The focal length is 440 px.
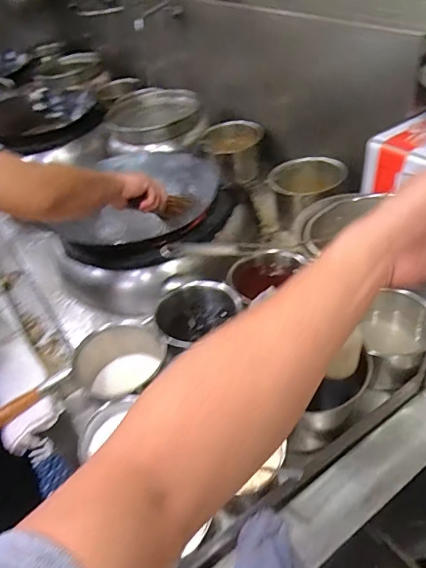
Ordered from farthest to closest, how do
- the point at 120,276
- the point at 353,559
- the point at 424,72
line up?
the point at 120,276, the point at 424,72, the point at 353,559

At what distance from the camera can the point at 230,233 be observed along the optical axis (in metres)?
1.100

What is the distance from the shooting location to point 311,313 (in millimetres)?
304

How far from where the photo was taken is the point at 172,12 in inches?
59.99

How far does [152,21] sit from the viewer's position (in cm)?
153.9

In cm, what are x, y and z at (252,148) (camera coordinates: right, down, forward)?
(12.5, -42.8, 139.7)

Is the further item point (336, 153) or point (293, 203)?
point (336, 153)

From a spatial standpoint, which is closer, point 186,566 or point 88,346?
point 186,566

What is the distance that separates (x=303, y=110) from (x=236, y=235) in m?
0.643

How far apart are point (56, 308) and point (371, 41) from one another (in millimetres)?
1226

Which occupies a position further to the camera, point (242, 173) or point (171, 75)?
point (171, 75)

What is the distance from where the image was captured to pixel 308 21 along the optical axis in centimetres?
139.5

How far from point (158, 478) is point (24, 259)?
1.209 meters

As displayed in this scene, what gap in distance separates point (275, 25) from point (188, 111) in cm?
37.9

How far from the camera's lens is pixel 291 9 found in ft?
4.526

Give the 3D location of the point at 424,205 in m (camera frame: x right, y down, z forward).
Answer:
(0.147, -0.055, 0.309)

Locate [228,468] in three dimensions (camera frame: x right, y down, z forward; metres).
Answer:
(0.009, 0.112, 0.268)

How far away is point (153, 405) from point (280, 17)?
4.812 feet

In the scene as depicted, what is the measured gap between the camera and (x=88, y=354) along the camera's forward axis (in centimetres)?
76.4

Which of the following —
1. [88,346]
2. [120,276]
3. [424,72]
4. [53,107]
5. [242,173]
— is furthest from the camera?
[53,107]

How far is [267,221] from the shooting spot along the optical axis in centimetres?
125.1

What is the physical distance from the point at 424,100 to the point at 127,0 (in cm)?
113.9

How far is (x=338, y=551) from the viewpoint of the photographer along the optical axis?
1.971 ft
